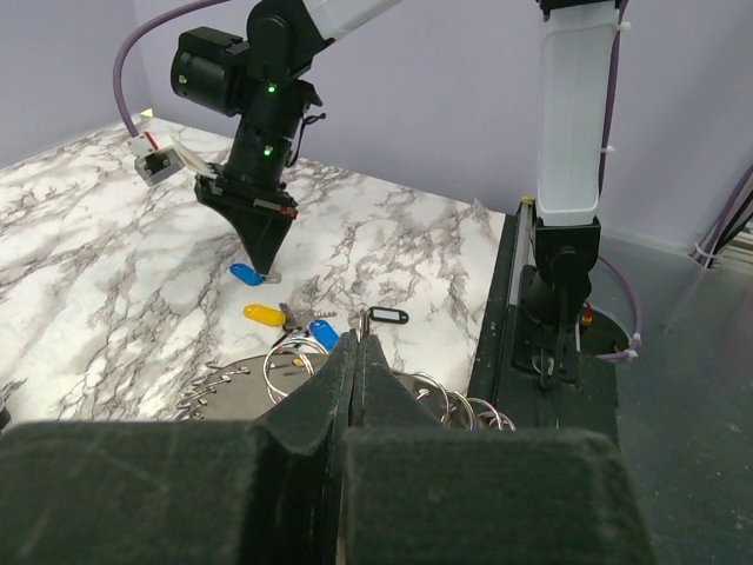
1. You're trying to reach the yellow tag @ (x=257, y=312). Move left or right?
Left
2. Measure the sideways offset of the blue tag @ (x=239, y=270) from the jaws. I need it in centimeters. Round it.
Left 16 cm
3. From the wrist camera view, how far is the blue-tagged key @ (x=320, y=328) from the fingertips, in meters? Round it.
0.35 m
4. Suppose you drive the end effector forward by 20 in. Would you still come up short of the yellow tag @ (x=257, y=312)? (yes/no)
No
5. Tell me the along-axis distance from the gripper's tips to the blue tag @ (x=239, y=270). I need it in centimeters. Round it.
29 cm
